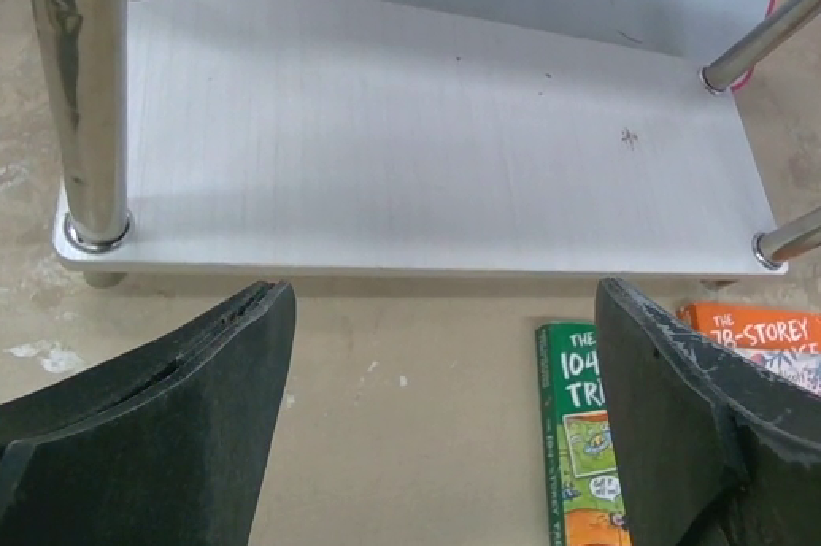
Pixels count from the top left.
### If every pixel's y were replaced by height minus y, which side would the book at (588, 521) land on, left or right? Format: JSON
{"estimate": "right"}

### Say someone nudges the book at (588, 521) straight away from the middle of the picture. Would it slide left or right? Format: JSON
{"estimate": "right"}

